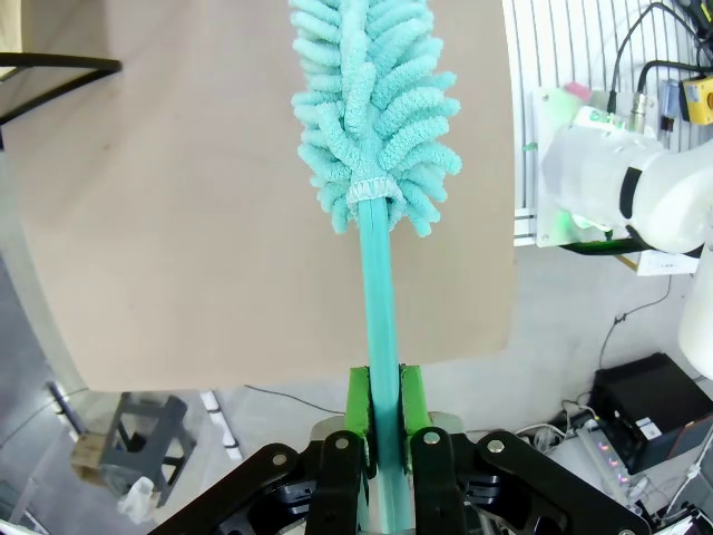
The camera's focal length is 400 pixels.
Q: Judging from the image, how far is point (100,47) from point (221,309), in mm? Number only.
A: 330
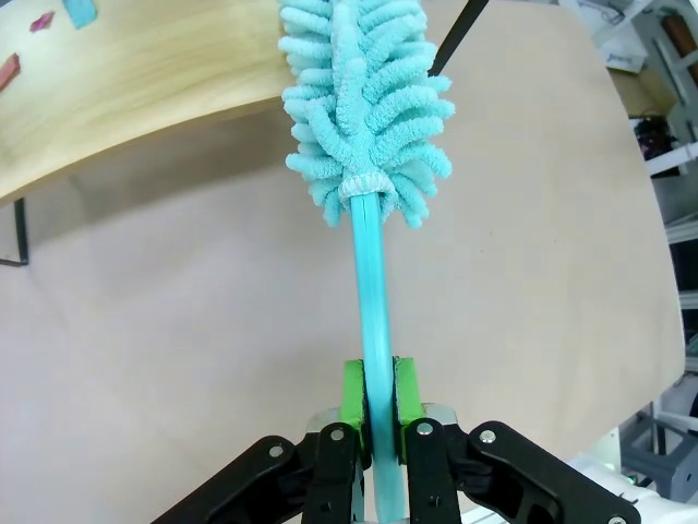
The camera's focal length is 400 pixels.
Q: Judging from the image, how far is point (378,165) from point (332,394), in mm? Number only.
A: 283
